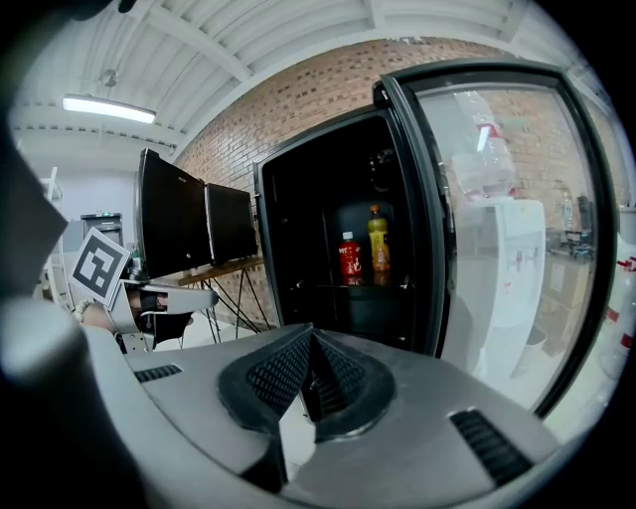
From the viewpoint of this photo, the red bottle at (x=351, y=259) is 18.3 in away.
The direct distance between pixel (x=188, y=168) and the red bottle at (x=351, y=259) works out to 100.8 in.
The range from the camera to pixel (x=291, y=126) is 39.2 in.
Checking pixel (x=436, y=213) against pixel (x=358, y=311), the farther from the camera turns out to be pixel (x=358, y=311).
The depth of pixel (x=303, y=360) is 3.6 in.
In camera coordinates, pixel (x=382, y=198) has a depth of 20.1 in.
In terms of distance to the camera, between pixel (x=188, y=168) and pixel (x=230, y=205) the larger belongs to pixel (x=188, y=168).
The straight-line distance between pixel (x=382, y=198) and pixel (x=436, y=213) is 15.4 in.
